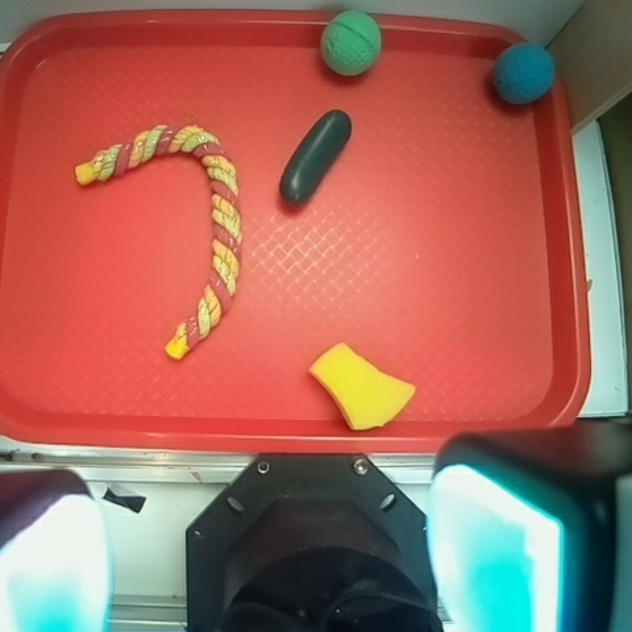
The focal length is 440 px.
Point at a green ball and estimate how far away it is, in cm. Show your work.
Position in the image: (350, 44)
Edge pixels: (321, 43), (381, 43)
Apparent size = 381 - 321 = 60 px
Physical size ~ 4.0 cm
Depth = focal length * physical size / apparent size = 440 * 4.0 / 60 = 29.3 cm
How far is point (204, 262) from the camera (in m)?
0.29
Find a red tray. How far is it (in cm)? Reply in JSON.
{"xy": [453, 342], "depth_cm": 28.7}
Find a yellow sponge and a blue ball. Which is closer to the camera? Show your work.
Yellow sponge: at (361, 385), depth ~ 25.5 cm
Blue ball: at (522, 73), depth ~ 28.1 cm
Compare the depths: 25.5 < 28.1
Closer: yellow sponge
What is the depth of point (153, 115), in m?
0.30
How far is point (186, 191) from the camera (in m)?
0.29
